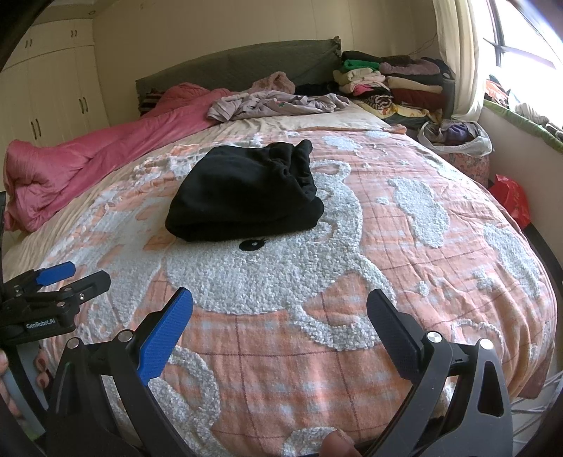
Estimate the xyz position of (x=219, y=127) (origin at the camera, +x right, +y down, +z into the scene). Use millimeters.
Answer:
(-285, -481, 900)

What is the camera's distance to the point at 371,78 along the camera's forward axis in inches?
48.51

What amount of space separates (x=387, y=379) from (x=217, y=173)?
0.985ft

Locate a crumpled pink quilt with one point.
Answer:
(88,165)

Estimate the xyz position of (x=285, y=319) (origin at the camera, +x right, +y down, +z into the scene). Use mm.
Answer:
(4, 77, 177)

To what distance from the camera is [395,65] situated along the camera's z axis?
3.812 ft

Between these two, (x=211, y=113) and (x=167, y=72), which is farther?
(x=167, y=72)

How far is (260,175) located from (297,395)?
9.40 inches

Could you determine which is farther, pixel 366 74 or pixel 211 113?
pixel 366 74

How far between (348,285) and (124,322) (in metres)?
0.244

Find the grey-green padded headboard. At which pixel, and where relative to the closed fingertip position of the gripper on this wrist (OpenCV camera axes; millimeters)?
(239, 67), offset (-373, -1546, 1420)

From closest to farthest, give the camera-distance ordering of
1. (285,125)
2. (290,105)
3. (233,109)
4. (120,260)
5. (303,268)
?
(303,268)
(120,260)
(285,125)
(290,105)
(233,109)

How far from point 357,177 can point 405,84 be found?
1.535m

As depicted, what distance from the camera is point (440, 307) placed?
0.151 m

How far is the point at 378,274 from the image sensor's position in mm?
193

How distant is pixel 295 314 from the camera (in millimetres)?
179

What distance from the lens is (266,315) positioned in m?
0.181

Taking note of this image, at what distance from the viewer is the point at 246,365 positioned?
0.150m

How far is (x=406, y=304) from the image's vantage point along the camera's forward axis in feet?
0.536
